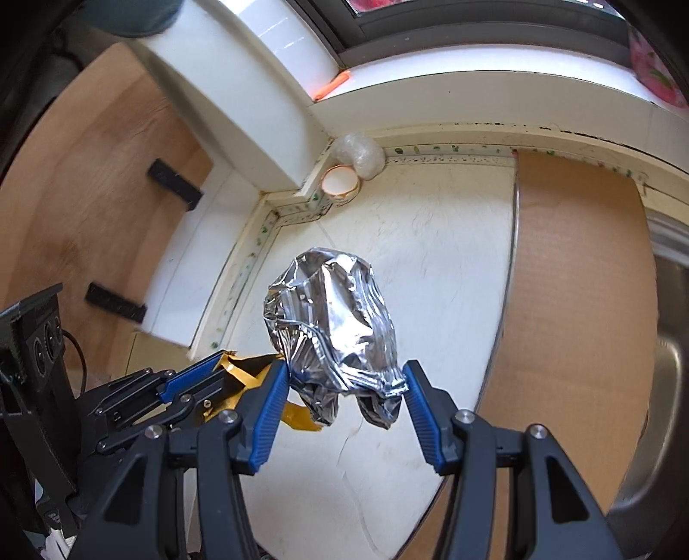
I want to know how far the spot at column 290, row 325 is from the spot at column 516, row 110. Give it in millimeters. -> About 306 mm
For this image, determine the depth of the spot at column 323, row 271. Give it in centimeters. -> About 10.9 cm
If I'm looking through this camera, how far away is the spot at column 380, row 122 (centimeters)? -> About 29.0 cm
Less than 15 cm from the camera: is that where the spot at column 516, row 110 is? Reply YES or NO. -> NO
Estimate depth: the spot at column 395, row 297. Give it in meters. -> About 0.252 m
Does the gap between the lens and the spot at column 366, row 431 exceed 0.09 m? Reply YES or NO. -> YES
